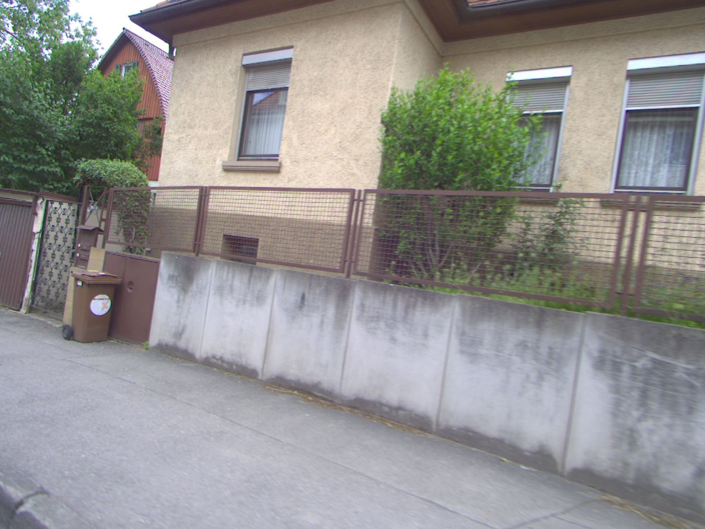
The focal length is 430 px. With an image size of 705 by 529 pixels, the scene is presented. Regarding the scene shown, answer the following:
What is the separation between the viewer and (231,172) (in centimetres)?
704

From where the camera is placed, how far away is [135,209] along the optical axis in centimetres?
691

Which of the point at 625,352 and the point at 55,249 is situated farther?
the point at 55,249

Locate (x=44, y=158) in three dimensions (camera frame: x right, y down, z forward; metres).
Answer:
(-6.73, -2.21, 9.47)

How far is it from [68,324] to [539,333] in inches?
267

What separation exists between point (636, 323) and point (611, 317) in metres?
0.26

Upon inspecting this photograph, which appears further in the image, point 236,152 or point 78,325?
point 236,152

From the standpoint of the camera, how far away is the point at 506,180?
489 centimetres

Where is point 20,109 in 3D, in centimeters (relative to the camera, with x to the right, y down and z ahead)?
(-686, -307, 897)

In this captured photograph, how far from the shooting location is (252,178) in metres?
6.82

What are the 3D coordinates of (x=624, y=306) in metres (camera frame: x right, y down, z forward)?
(2.06, 0.31, 3.31)

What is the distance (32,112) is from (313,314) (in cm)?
839

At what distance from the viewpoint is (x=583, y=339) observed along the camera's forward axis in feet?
10.7

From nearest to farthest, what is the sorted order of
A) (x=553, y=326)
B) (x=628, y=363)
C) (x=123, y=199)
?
1. (x=628, y=363)
2. (x=553, y=326)
3. (x=123, y=199)

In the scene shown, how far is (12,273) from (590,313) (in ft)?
30.1

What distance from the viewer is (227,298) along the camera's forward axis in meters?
5.08

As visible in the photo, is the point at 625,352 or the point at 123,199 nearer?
the point at 625,352

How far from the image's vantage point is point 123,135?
10.5 metres

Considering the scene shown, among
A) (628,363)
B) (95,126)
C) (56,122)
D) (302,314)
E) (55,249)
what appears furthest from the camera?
(95,126)

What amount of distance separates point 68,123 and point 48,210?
3.39 metres

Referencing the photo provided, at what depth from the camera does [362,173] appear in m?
5.82

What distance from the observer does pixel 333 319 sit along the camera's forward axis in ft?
14.3

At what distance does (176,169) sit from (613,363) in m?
7.14
